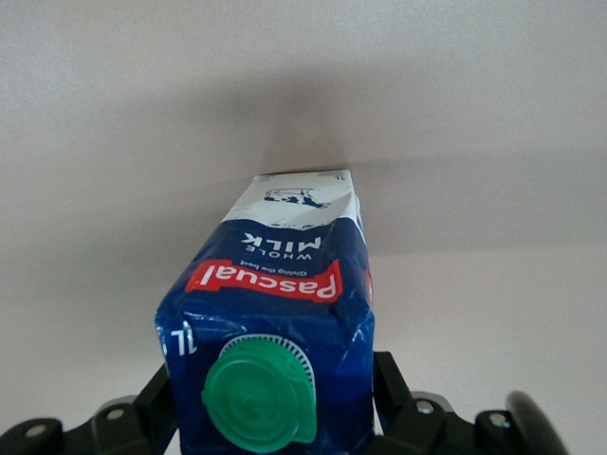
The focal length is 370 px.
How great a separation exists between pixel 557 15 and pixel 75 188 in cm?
36.6

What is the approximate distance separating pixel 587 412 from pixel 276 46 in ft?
1.447

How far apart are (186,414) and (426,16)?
245 mm

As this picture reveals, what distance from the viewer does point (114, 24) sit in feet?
0.800

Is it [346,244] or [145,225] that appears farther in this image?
[145,225]

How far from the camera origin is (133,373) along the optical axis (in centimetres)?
40.4

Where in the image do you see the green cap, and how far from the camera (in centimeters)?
(259,396), 10.0 centimeters

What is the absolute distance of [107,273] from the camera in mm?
343

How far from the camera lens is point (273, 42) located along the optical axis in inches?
9.43

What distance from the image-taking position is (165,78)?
257 mm

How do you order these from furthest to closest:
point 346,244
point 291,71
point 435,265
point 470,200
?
point 435,265, point 470,200, point 291,71, point 346,244

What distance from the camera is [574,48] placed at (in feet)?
0.733

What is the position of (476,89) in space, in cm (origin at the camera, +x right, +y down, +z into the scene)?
(11.2, -9.2, 24.0)

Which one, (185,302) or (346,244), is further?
(346,244)

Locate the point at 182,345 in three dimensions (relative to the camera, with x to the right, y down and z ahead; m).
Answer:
(-0.035, 0.033, 0.104)

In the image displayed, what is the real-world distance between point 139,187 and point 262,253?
8.22 inches

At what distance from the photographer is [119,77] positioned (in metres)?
0.260

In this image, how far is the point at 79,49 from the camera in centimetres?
25.4
